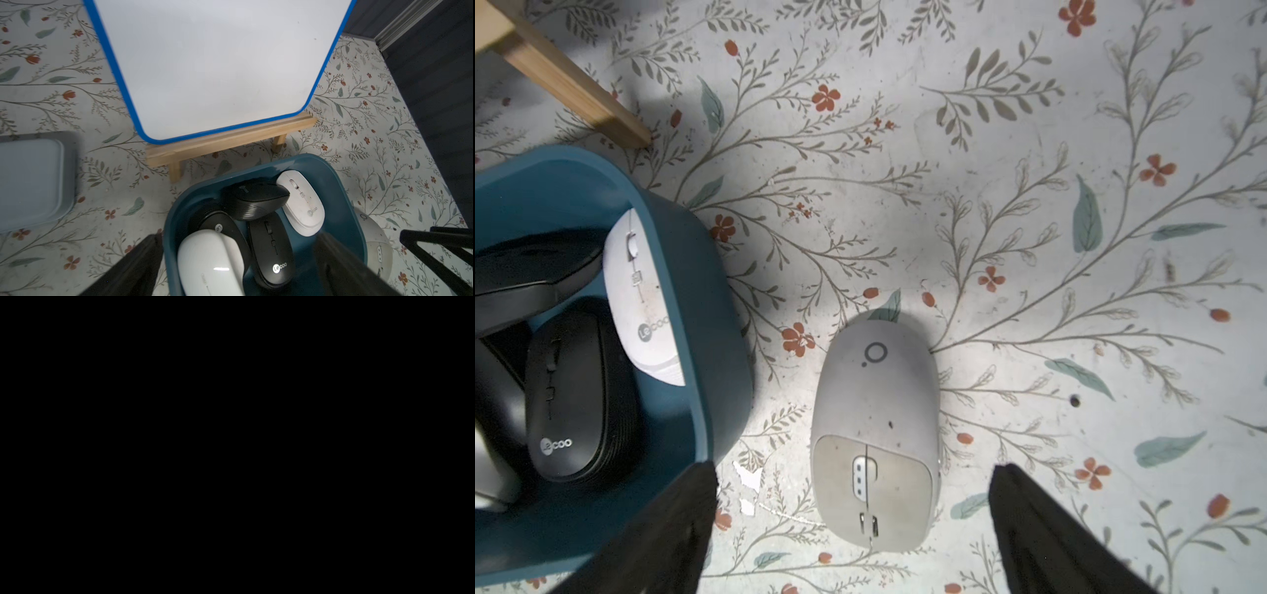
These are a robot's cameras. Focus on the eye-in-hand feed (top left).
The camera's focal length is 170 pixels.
wrist camera: gripper needs up or down to point at the black mouse at (271, 254)? Go down to aim at the black mouse at (271, 254).
What advance is still needed to bring the fingertips level with the large white mouse at (212, 258)? Approximately 0.045 meters.
lateral offset of the black mouse at (271, 254) from the gripper fingers? Should be 0.047 meters to the right.
The large white mouse at (212, 258) — how much sideways and how much up or down to line up? About 0.026 meters to the left and 0.090 meters down.
how far left or right do the fingers have to go to be in line with the small white mouse at (302, 204) I'd say 0.101 meters to the right.
